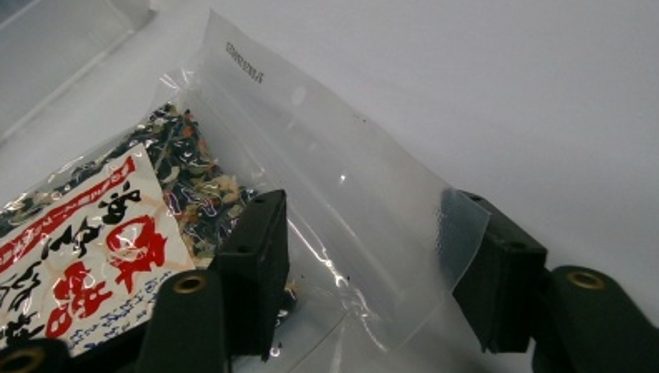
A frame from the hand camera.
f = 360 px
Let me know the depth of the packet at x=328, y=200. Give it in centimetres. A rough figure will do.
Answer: 11
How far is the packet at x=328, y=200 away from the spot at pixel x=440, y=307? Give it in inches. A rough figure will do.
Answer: 2
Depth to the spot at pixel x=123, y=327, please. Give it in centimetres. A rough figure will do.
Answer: 11
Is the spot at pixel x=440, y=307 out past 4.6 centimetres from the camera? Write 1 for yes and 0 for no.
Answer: 1
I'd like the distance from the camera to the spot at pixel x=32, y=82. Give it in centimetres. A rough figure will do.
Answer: 26
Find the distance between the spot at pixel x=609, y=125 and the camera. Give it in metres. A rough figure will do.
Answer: 0.12
